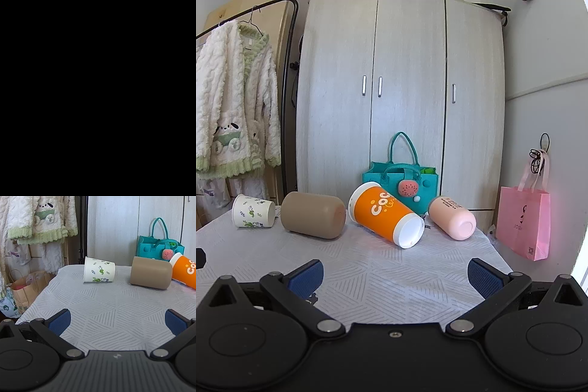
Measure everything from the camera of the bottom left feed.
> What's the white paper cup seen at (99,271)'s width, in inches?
3.2 in
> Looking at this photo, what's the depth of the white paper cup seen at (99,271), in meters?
0.375 m
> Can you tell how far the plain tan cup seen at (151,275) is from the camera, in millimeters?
363 mm
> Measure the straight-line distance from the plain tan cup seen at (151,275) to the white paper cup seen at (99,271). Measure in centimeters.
13.3 cm
